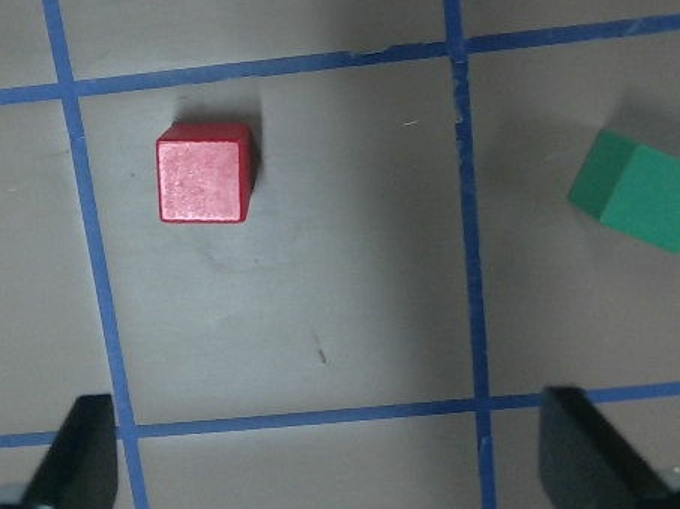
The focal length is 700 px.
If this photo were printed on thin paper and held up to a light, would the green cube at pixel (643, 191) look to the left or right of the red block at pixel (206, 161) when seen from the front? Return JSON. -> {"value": "right"}
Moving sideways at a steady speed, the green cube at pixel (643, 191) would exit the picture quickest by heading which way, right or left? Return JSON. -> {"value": "right"}
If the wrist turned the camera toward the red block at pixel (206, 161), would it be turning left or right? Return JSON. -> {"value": "left"}
